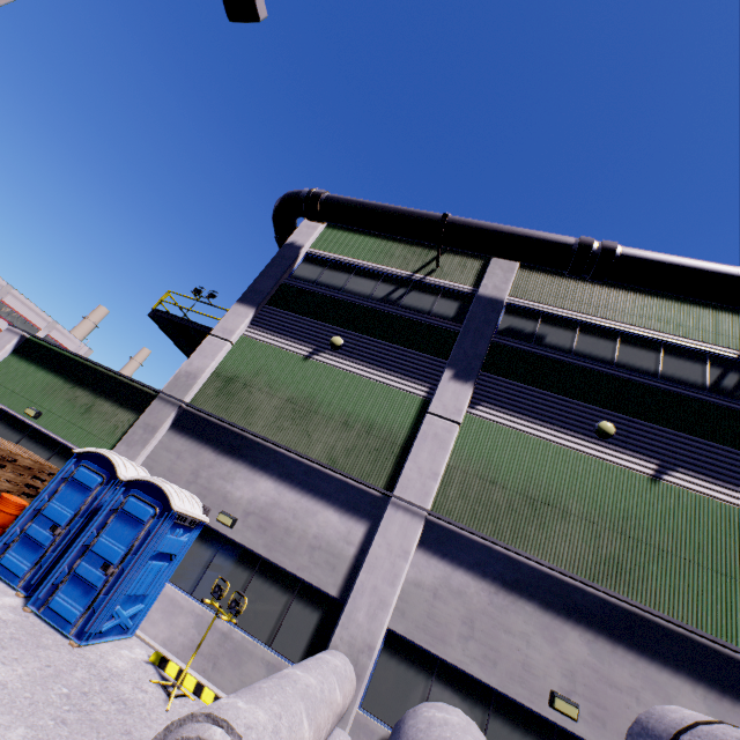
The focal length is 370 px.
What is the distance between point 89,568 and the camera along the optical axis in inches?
287

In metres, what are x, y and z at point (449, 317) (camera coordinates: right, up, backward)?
(2.69, 1.79, -12.56)

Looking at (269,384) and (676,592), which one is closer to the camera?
(676,592)

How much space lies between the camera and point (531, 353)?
11.3m

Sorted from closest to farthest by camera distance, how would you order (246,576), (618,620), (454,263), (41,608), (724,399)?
(41,608) < (618,620) < (246,576) < (724,399) < (454,263)

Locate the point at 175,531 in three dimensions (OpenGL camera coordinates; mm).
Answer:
(-4324, -3579, -8211)

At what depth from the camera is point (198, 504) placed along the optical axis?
9.02 m

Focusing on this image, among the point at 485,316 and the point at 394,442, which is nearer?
the point at 394,442

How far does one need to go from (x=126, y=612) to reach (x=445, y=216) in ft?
44.2

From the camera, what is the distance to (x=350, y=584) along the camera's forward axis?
8508 millimetres

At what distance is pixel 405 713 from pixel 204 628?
184 inches

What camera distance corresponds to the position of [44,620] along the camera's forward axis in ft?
22.9

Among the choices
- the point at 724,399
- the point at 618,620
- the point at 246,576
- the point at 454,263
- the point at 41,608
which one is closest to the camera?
the point at 41,608

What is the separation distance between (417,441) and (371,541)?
9.06 ft

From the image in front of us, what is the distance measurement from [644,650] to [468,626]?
3392 mm

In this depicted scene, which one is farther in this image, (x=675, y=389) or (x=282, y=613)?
(x=675, y=389)

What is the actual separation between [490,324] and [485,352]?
1.12m

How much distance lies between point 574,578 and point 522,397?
4.53 metres

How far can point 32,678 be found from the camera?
5.36 meters

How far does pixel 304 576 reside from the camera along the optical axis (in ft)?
28.5

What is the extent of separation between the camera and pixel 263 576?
8906 millimetres

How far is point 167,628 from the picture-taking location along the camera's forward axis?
8.43m

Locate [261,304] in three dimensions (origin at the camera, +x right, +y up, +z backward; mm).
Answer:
(-3942, 2382, -13492)
